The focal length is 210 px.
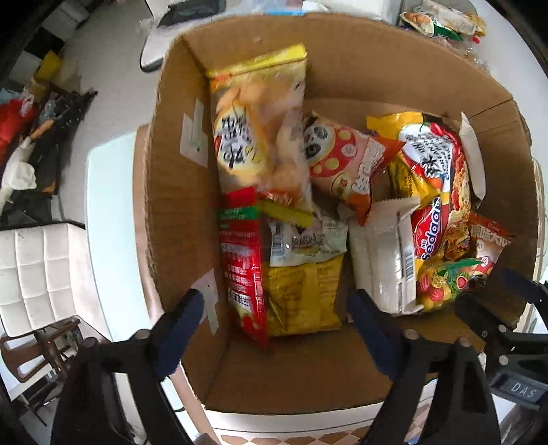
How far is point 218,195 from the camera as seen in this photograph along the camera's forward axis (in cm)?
17.3

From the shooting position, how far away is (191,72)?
10.5 cm

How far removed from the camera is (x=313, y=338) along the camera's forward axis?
0.171m

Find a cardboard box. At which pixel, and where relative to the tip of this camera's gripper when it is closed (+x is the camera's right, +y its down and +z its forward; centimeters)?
(175, 205), offset (-5.7, -5.0, -2.1)

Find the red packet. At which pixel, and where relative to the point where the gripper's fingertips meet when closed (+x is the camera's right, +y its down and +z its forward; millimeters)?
[243,267], offset (-23, -9, 21)

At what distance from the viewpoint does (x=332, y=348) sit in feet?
0.499

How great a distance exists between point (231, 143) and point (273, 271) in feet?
0.320

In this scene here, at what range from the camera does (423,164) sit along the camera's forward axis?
135mm

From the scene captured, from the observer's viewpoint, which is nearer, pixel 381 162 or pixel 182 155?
pixel 182 155

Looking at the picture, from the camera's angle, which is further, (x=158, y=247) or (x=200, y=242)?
(x=200, y=242)

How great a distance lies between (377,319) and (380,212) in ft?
0.310

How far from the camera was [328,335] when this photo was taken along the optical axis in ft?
0.558

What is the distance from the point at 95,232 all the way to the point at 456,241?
414 millimetres

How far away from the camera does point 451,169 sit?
135 millimetres

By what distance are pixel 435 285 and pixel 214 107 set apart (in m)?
0.235

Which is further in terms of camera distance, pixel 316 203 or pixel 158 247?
pixel 316 203

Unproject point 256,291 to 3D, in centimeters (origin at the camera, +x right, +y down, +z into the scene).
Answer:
(-1.3, 4.2, 14.7)

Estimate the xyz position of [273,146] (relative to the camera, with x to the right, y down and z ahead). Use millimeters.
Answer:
(-1, -56, 128)

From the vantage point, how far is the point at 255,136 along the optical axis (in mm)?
125
